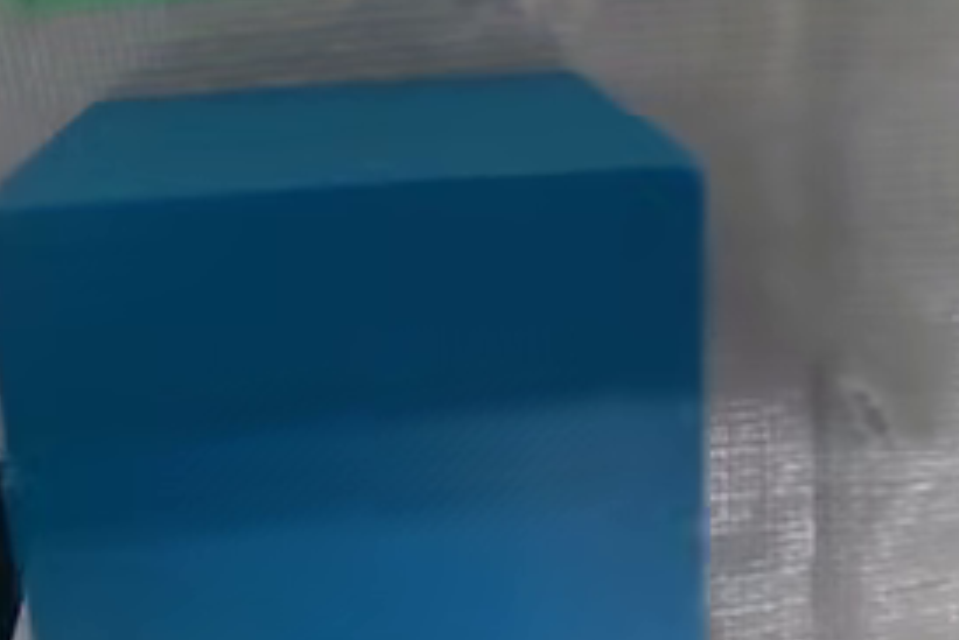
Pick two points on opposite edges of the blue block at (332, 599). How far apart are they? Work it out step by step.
Physical size ≈ 3.9 cm
Opposite edges: (29, 599), (701, 599)
Size in the image = 701 − 29 = 672 px
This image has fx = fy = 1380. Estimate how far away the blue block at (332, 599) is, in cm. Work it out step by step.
Depth = focal length × physical size / size in the image = 1380 × 3.9 / 672 = 8.0 cm
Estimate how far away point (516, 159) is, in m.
0.075
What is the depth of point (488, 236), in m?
0.074
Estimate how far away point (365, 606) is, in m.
0.080
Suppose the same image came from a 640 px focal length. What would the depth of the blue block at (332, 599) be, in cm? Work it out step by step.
Depth = focal length × physical size / size in the image = 640 × 3.9 / 672 = 3.7 cm
